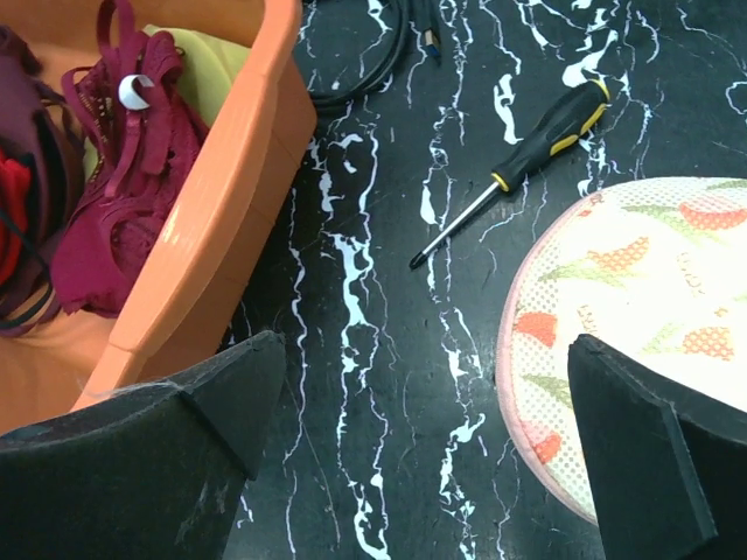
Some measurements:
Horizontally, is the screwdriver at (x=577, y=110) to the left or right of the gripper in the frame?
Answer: Right
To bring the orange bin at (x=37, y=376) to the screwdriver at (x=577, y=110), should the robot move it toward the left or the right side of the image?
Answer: Right
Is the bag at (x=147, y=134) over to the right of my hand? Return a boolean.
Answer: False
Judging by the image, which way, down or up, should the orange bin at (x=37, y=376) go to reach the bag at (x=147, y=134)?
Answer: Up
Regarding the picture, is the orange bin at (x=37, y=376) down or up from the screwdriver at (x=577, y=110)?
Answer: Down
